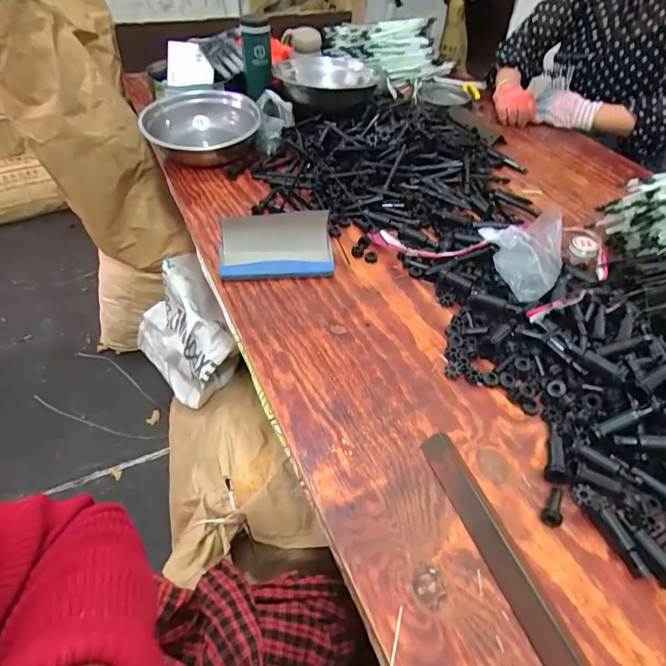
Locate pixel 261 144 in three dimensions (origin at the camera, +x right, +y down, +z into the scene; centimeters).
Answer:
(-14.4, -38.1, 91.3)

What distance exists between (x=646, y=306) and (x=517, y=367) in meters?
0.228

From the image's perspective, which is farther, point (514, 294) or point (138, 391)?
point (138, 391)

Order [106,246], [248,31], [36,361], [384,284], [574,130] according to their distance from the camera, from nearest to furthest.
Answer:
[384,284]
[248,31]
[574,130]
[106,246]
[36,361]

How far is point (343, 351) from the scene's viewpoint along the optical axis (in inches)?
22.10

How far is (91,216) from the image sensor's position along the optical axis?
114.1 cm

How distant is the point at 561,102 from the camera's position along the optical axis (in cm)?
101.8

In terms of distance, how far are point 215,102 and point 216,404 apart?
2.184ft

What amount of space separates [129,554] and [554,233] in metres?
0.563

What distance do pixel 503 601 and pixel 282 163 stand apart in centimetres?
78.4

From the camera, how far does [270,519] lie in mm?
779

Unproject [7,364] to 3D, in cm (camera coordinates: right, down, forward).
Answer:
(-109.3, 10.7, 151.4)

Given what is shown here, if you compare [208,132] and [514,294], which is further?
[208,132]

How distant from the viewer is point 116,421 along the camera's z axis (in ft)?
4.580

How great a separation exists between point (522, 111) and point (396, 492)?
936mm

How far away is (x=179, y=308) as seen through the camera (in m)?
1.030

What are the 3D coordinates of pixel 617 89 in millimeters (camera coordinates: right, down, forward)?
(674, -577, 1069)

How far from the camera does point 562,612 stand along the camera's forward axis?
0.375 meters

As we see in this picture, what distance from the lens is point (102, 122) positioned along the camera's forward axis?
103.8cm

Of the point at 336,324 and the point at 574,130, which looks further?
the point at 574,130

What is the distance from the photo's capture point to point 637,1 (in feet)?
3.238

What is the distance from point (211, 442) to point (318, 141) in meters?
0.640

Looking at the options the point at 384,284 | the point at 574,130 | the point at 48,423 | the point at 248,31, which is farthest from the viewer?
the point at 48,423
